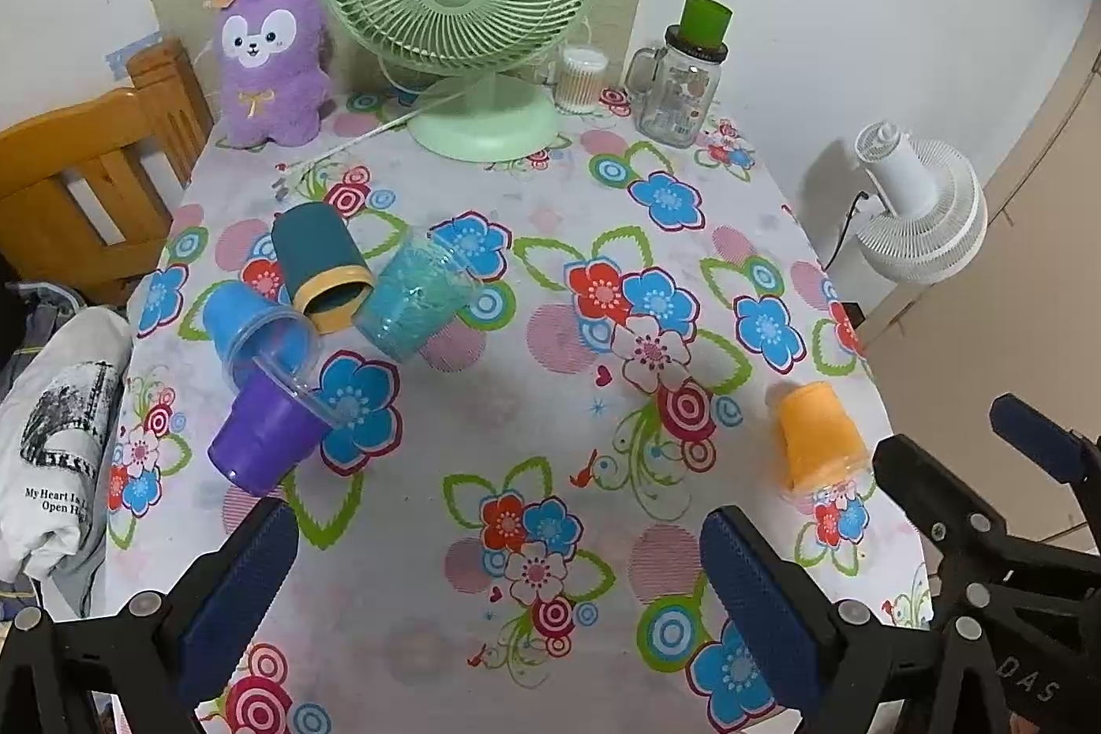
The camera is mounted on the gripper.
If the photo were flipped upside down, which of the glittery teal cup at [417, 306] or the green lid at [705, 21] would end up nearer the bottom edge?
the green lid
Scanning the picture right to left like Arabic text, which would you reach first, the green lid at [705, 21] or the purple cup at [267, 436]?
the green lid
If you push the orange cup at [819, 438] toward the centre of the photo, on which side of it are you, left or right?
right
